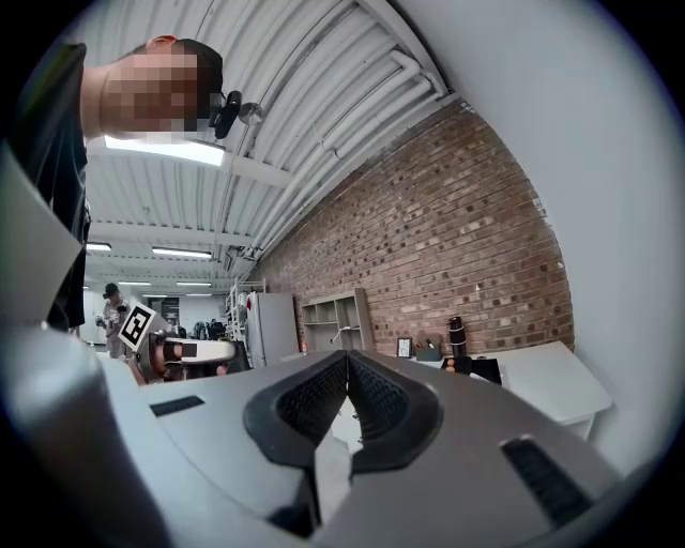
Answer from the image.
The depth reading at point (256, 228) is 9.8 feet.
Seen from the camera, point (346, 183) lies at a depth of 5.4 feet.
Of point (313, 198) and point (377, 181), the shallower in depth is point (377, 181).
